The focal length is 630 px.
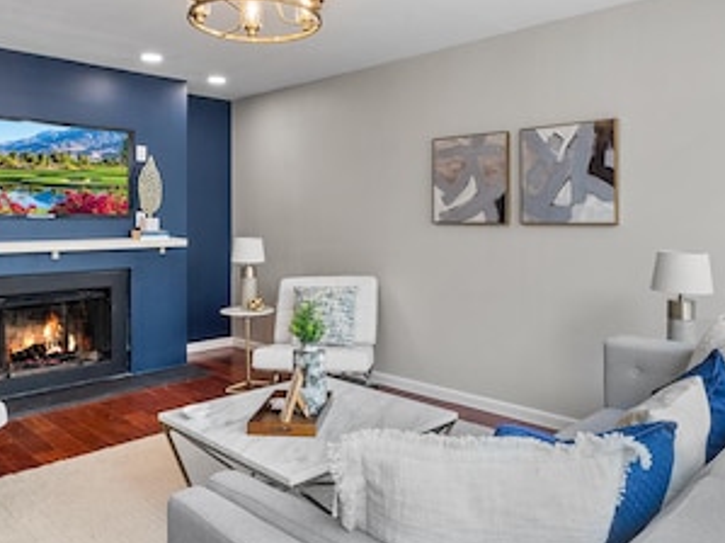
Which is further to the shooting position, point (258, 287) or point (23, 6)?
point (258, 287)

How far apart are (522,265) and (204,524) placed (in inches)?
121

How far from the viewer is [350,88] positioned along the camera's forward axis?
4855 millimetres

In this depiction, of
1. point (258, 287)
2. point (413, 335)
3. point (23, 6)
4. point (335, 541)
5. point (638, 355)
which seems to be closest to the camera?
point (335, 541)

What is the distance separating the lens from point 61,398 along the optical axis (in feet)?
14.7

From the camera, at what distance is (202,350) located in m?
5.92

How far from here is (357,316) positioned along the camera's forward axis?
453cm

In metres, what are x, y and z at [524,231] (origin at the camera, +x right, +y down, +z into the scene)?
(1.00, -0.26, 3.90)

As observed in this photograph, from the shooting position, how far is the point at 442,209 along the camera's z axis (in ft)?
14.0

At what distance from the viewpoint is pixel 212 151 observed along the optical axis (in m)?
5.93

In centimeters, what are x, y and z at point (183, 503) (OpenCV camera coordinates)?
(-33, 43, 122)

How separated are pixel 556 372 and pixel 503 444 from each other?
112 inches

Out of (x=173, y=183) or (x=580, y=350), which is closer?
(x=580, y=350)

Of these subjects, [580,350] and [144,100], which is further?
[144,100]

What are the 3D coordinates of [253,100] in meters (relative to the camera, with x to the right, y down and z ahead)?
(-1.02, -1.60, 5.77)

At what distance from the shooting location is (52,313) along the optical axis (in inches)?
185

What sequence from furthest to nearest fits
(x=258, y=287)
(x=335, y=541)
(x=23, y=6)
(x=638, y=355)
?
(x=258, y=287) > (x=23, y=6) > (x=638, y=355) > (x=335, y=541)

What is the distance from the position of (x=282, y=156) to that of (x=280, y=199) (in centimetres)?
38

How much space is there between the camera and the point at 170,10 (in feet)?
11.3

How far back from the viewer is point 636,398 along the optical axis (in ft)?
9.16

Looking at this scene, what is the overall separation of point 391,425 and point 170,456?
1426 mm

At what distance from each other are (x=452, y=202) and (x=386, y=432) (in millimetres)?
3233

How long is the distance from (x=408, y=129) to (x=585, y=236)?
151 centimetres
